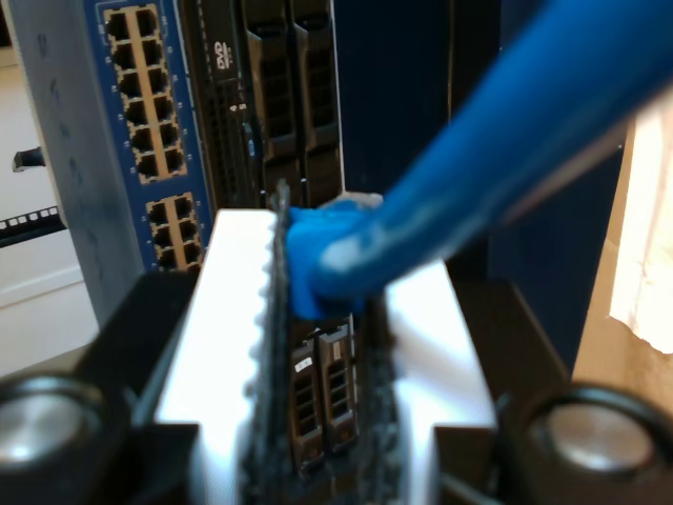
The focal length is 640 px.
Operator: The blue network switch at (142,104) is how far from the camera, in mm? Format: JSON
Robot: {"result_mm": 302}
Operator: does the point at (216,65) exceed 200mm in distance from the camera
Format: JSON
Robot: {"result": true}
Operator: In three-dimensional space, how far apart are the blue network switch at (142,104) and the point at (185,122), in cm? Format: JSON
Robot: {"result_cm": 2.1}
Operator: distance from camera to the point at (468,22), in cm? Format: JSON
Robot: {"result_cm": 38.9}
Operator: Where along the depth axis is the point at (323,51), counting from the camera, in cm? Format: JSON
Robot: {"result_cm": 33.5}
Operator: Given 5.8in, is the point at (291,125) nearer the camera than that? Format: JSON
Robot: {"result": false}
